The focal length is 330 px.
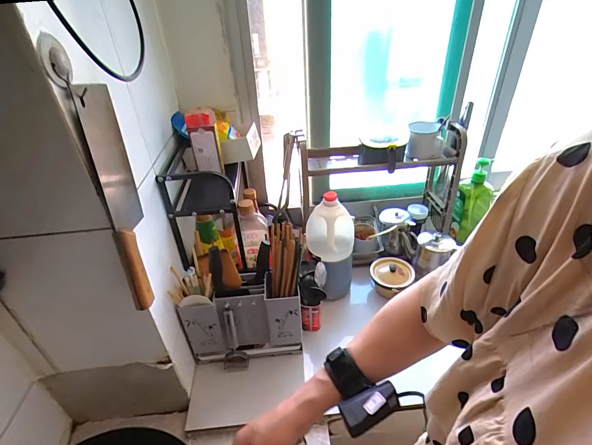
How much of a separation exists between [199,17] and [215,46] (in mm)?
67

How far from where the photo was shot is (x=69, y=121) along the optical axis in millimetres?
370

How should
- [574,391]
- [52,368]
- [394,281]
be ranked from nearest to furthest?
[574,391] < [52,368] < [394,281]

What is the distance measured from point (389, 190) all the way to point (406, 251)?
227mm

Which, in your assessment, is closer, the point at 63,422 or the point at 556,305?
the point at 556,305

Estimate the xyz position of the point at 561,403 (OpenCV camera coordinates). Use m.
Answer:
(0.150, 0.102, 0.188)

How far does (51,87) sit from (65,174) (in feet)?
0.338

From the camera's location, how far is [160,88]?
0.707 m

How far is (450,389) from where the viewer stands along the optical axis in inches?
11.86

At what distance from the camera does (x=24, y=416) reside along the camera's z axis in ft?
2.074

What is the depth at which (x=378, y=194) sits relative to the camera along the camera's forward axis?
112.8cm

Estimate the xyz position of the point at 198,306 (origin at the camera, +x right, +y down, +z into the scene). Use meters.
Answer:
(-0.193, 0.166, 0.660)

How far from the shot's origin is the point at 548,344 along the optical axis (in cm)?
20.6

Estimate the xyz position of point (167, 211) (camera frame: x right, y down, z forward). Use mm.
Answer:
(-256, -22, 661)

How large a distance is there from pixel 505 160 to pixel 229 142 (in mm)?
1449

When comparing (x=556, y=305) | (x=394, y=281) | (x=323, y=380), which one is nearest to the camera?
(x=556, y=305)

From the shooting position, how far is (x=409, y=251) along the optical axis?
3.253 ft

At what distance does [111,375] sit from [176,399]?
145mm

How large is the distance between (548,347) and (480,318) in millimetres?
90

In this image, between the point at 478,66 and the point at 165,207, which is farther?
the point at 478,66

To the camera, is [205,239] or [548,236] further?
[205,239]

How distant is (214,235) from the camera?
0.783 m

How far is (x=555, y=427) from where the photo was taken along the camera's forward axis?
0.188m
